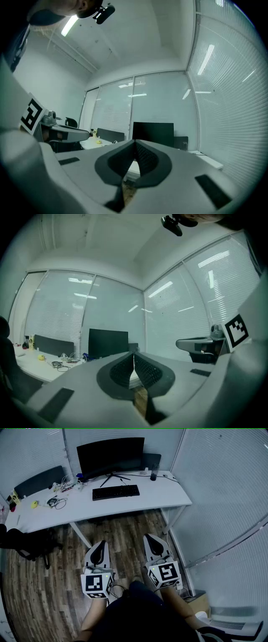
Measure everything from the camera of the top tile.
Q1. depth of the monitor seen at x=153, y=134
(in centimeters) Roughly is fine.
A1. 85 cm.

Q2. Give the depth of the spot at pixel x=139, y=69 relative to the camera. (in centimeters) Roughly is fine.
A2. 151 cm.

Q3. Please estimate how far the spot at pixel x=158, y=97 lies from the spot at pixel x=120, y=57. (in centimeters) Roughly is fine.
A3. 214 cm.

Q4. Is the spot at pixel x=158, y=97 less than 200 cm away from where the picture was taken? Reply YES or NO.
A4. YES.

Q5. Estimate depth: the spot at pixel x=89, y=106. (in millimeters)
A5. 2001 mm.

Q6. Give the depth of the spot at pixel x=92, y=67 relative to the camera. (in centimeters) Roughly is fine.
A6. 241 cm.

